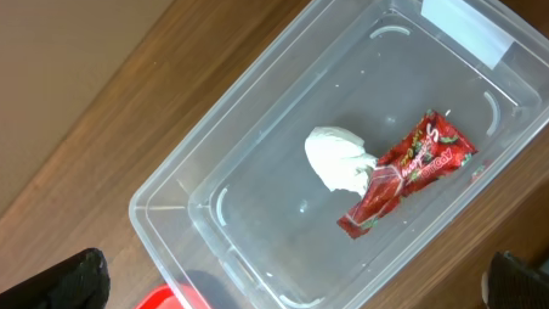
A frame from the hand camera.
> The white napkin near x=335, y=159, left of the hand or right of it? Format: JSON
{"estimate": "right"}
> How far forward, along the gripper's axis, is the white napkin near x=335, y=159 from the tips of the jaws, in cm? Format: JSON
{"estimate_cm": 23.4}
